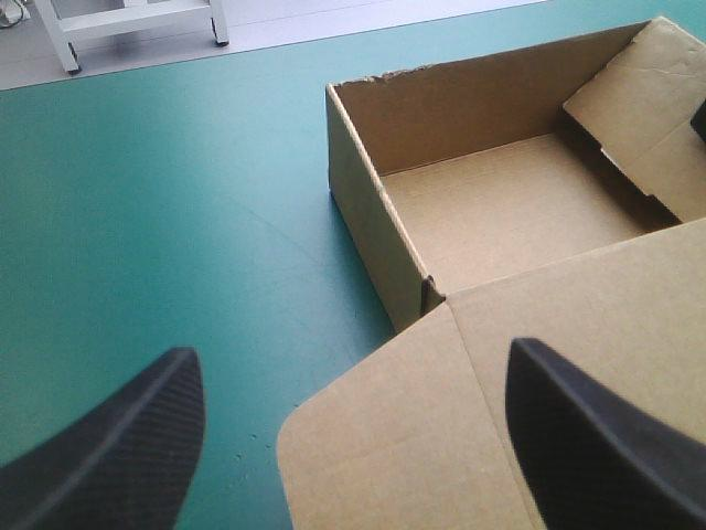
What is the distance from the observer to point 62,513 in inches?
2.58

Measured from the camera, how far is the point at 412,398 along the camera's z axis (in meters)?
0.253

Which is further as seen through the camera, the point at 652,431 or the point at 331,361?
the point at 331,361

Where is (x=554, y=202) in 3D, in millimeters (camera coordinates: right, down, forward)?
(167, -29, 445)

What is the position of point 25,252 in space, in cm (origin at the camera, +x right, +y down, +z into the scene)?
(-25.4, 1.1, 43.3)

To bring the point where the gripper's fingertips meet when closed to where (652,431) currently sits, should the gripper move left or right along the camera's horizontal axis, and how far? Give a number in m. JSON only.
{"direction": "right", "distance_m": 0.042}

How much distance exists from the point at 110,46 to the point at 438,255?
1725 mm

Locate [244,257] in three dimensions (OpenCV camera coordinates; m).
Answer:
(-0.081, 0.015, 0.421)

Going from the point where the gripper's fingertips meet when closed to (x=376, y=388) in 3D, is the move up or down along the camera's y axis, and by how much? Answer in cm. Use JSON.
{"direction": "down", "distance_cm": 3.9}

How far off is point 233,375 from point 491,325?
175 mm

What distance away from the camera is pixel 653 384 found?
0.261 meters

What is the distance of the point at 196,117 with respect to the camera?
54.0 cm

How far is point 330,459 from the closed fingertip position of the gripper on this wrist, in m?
0.137

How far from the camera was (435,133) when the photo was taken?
452 mm

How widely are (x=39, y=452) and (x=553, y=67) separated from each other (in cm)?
44.5

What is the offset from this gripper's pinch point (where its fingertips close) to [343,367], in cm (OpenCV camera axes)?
(-0.5, 5.3, 23.7)

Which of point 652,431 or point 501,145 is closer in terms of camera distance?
point 652,431

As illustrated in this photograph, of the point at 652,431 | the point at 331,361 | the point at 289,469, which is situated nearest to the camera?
the point at 652,431

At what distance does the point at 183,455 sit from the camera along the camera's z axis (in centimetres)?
10.7

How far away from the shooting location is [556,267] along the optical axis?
28.8 centimetres

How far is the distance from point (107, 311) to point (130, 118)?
0.759 ft

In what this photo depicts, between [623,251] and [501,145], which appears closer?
[623,251]

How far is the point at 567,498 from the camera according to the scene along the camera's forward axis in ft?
0.302

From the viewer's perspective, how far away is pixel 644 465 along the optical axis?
0.070 metres

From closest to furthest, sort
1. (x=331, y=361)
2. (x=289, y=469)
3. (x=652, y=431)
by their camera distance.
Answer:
(x=652, y=431) < (x=289, y=469) < (x=331, y=361)

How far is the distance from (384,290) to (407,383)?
0.119 metres

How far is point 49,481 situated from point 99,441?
1.1cm
